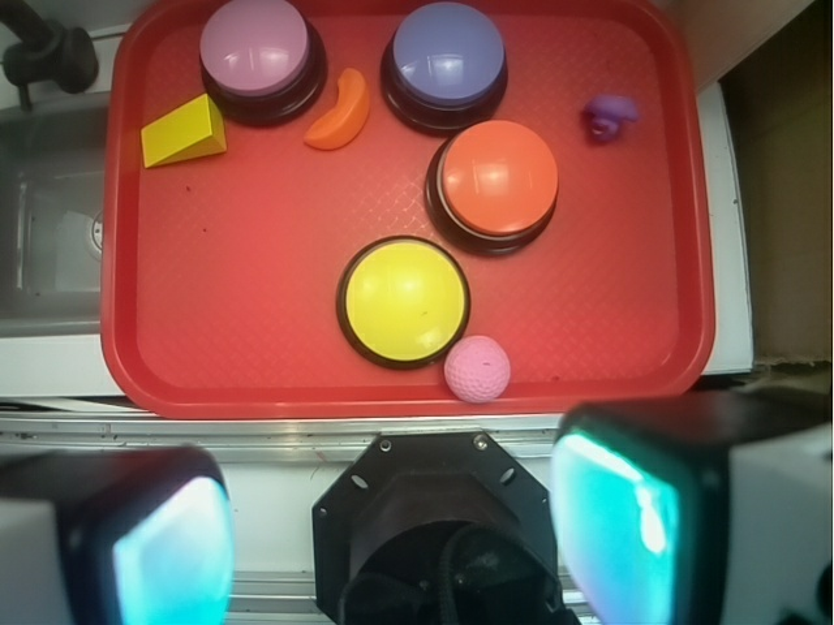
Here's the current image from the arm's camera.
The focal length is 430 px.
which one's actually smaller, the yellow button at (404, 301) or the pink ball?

pink ball

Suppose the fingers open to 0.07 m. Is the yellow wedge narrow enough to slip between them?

Yes

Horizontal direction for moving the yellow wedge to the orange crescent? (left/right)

right

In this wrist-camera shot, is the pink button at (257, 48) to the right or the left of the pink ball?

left

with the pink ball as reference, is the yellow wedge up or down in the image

up

